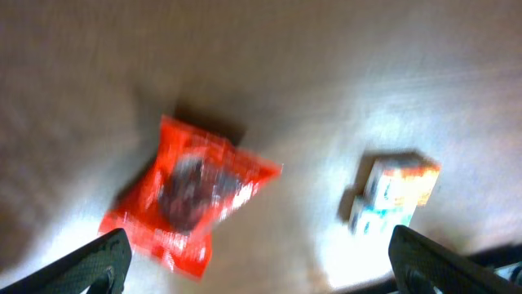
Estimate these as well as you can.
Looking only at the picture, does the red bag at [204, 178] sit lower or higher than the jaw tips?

higher

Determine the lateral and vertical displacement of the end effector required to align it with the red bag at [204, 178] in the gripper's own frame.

4.9 cm to the left, then 5.1 cm down

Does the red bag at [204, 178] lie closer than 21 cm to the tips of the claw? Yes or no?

yes

